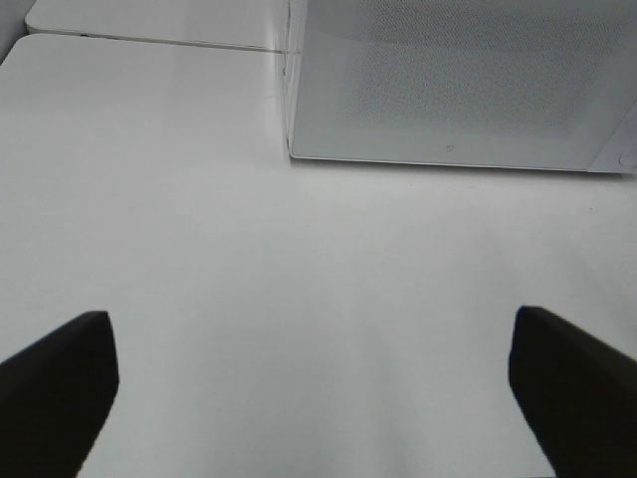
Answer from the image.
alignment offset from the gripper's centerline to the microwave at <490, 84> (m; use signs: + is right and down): (0.176, -0.023)
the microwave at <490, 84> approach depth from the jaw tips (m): 0.395
